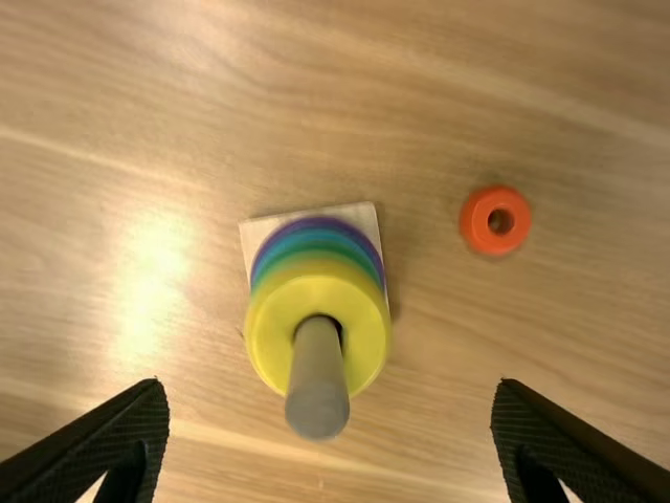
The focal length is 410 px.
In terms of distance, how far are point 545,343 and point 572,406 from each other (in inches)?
2.07

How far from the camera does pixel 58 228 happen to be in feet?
0.856

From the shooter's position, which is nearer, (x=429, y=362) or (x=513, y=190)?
(x=513, y=190)

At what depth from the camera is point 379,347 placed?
0.435 feet

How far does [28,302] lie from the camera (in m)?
0.266

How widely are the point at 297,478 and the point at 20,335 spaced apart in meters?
0.213

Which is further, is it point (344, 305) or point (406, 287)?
point (406, 287)

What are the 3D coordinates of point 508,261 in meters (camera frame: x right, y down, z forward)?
(0.122, 0.005, 0.274)

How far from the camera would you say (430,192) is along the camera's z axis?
10.48 inches

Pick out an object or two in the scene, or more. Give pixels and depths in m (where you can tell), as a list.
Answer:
- grey-looking peg (316, 383): 0.090 m
- yellow ring (270, 340)
- orange ring (476, 222)

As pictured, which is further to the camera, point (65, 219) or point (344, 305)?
point (65, 219)

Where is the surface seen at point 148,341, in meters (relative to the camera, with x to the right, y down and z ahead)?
(-0.121, 0.059, 0.272)

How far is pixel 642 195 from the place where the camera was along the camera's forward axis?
10.68 inches

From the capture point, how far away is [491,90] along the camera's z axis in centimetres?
25.9

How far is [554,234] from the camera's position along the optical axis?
0.894ft

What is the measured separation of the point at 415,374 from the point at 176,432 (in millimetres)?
170

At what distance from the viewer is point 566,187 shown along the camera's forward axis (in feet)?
0.882

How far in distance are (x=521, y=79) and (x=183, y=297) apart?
0.262 m
